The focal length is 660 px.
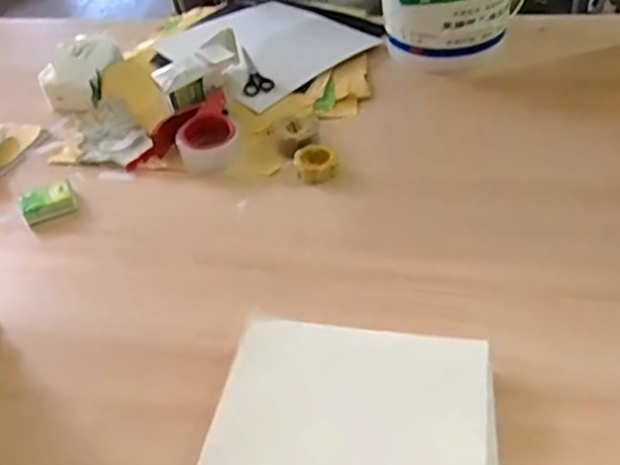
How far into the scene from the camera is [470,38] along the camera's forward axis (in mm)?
1108

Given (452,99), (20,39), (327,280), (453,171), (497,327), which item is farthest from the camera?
(20,39)

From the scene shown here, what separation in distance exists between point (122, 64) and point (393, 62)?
0.50 meters

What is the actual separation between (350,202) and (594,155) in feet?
1.14

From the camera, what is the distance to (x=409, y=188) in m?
0.93

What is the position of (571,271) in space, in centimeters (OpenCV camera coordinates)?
(31.4, 4.7, 79.3)

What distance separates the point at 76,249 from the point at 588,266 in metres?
0.66

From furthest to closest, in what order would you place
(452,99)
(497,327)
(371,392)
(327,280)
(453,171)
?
(452,99) → (453,171) → (327,280) → (497,327) → (371,392)

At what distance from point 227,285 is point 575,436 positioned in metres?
0.42

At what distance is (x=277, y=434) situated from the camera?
0.61m

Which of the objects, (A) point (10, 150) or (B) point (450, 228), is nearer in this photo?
(B) point (450, 228)

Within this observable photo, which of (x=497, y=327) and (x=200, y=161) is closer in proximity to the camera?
(x=497, y=327)

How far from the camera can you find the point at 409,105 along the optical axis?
3.497 feet

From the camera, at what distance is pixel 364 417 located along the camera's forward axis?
0.61 metres

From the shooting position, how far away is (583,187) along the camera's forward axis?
2.876 ft

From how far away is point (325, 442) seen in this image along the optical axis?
1.943ft

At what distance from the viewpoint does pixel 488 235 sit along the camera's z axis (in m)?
0.85

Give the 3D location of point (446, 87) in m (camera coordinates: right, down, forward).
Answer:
(0.229, -0.244, 1.106)

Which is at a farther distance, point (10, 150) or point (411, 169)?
point (10, 150)

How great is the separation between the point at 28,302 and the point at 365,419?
467 millimetres

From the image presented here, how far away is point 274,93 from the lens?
113.4cm

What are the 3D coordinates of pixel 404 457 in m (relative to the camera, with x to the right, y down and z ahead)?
(0.083, 0.196, 0.578)

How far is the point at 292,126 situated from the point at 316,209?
0.547ft
